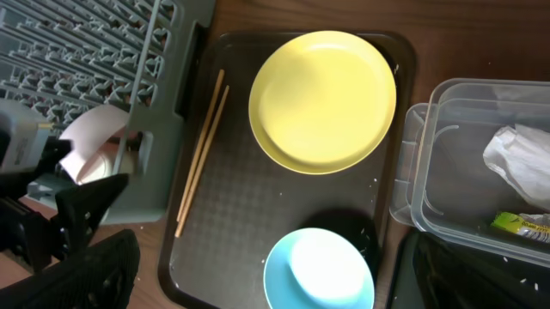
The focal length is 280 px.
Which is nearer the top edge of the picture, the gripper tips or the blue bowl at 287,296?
the gripper tips
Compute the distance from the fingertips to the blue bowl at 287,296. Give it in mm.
279 mm
